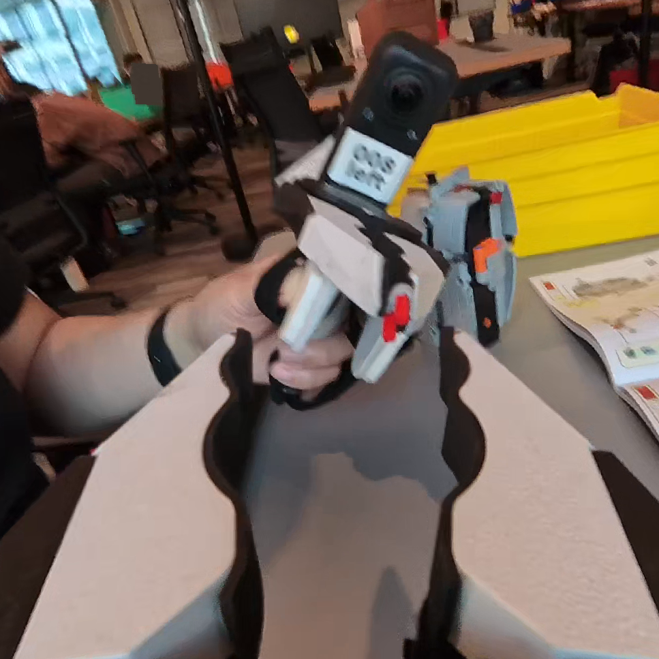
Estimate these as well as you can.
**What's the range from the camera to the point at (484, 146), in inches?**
26.6

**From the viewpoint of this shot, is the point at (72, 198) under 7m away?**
Yep.

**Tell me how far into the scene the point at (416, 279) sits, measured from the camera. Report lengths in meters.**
0.201

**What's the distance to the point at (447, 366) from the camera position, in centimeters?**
12.2

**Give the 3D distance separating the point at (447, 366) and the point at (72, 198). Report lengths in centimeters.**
355.1

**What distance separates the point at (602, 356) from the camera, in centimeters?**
33.7

